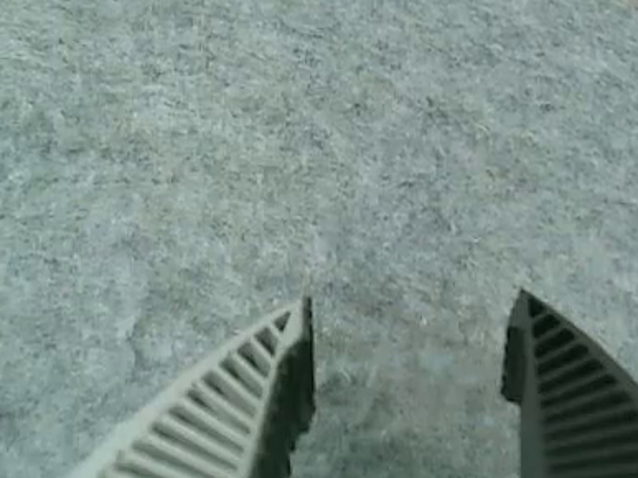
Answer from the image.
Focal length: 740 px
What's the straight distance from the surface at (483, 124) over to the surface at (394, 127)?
3.7 cm.
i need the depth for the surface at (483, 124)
27.5 cm.
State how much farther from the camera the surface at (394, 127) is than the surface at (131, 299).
5.9 cm.
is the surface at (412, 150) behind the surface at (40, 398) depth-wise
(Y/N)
Y.
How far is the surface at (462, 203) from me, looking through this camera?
25.2 cm.
